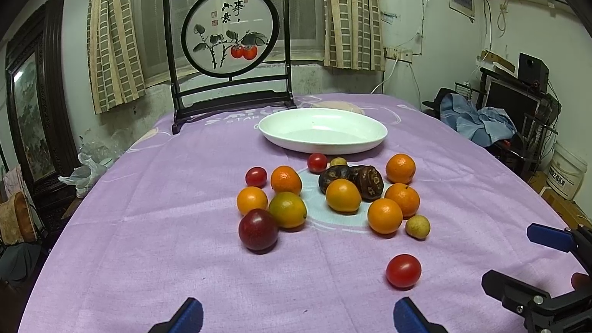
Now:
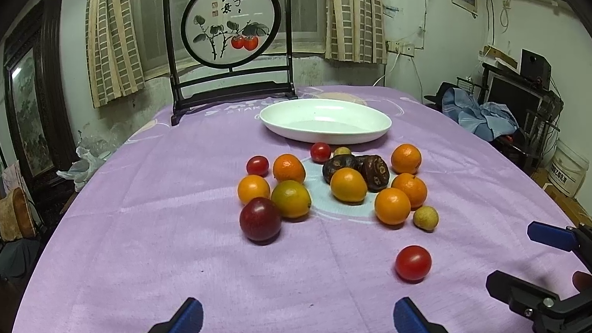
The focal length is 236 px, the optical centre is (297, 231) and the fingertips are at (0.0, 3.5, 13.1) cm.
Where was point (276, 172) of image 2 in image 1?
[273, 183]
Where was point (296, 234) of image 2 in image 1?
[292, 244]
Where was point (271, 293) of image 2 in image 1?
[269, 300]
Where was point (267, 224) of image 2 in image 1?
[265, 234]
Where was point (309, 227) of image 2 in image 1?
[304, 237]
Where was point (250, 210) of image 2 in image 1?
[248, 221]
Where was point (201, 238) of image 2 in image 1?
[202, 248]
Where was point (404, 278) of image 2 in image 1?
[395, 285]
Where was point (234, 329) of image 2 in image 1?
out of view
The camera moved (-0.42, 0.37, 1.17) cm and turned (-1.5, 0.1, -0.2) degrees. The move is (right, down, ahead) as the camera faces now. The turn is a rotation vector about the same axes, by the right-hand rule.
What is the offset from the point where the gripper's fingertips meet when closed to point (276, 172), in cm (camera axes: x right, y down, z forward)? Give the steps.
Same point in image 1: (273, 183)
Lens distortion: small
Without the rotation = (273, 183) rotated by (1.5, -0.1, 0.2) degrees = (273, 176)
Disparity in y = 176 - 172 = 4 px, too small to triangulate
Estimated depth ~ 26.1 cm
Right of the camera ~ -2.4 cm
Down from the camera ~ -6.7 cm
From the fingertips = (right, down, depth) - fingertips = (-2.4, -6.7, 26.1) - (0.0, 3.5, 13.1) = (-2.4, -10.2, 13.0) cm
If I closed now, would that point be between the fingertips? no
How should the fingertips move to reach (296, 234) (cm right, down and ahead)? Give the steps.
Same point in image 1: (292, 244)
Lens distortion: small
Without the rotation = (292, 244) rotated by (1.5, -0.1, 0.2) degrees = (292, 238)
Disparity in x = 292 - 296 = -4 px, too small to triangulate
Estimated depth ~ 22.3 cm
Right of the camera = (x - centre x) * depth / focal length = (296 - 297) * 22.3 / 236 = -0.1 cm
Down from the camera = (y - centre y) * depth / focal length = (234 - 231) * 22.3 / 236 = 0.3 cm
From the fingertips = (right, down, depth) - fingertips = (-0.1, 0.3, 22.3) - (0.0, 3.5, 13.1) = (-0.1, -3.2, 9.2) cm
If I closed now, would that point be between the fingertips? no
